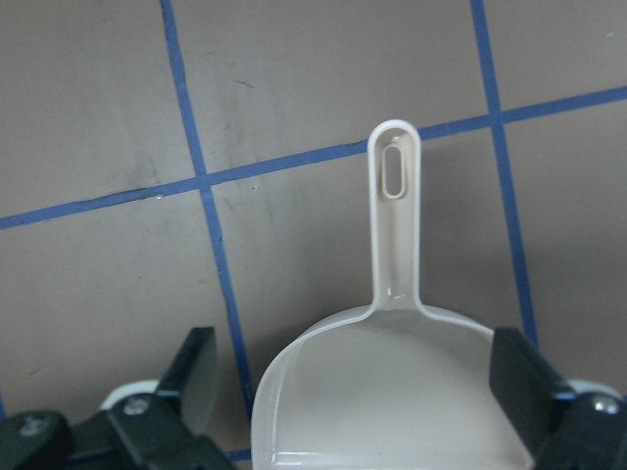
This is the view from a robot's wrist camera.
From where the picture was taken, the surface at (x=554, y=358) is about 14.3in away.
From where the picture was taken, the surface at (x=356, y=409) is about 14.7in away.
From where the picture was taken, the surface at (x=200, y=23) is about 15.1in away.
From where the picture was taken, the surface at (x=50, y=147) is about 15.9in away.
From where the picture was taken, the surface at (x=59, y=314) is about 16.1in away.
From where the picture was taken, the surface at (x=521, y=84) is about 14.1in away.
